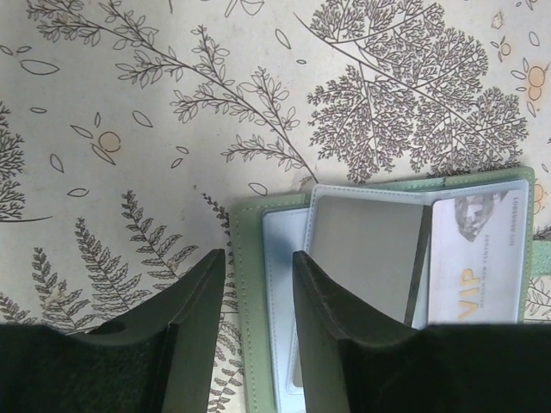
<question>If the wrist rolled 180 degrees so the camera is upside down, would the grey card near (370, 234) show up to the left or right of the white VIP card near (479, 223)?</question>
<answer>Right.</answer>
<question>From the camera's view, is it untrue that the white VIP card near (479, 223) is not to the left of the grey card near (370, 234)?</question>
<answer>No.</answer>
